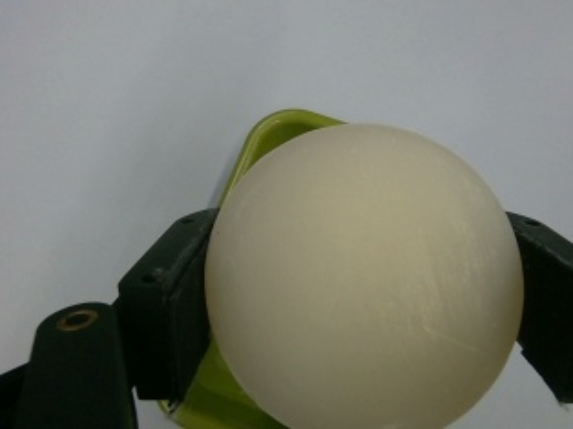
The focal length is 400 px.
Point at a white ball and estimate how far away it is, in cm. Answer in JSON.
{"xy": [365, 278], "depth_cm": 7.1}
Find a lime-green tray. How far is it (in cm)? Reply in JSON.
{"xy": [218, 406], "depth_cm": 15.2}
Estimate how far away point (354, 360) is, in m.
0.071
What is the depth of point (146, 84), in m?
0.213
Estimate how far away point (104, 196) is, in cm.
19.7
